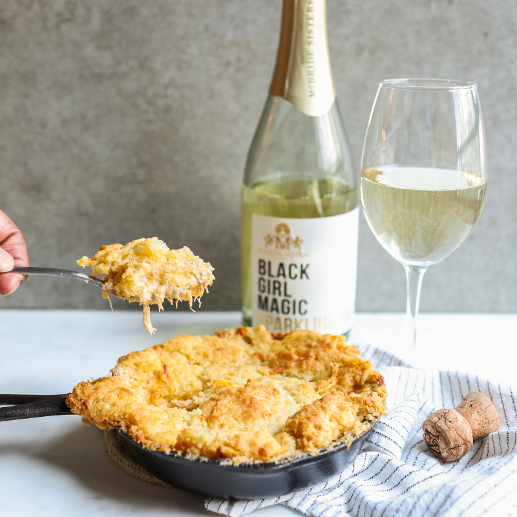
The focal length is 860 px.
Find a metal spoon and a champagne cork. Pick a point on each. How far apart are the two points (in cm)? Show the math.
Metal spoon: at (58, 274), depth ≈ 52.7 cm
Champagne cork: at (459, 426), depth ≈ 53.6 cm
Gap across the image ≈ 26.6 cm
Depth gap = 53.6 - 52.7 = 0.9 cm
Total distance = √(gap across the image² + depth gap²) = √(26.6² + 0.9²) = 26.6 cm
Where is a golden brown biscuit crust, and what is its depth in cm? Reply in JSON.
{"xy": [237, 395], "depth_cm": 51.5}
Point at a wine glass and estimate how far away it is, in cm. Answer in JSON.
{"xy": [422, 176], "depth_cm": 57.4}
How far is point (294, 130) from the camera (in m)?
0.74
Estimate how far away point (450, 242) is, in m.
0.59
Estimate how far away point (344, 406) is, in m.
0.50
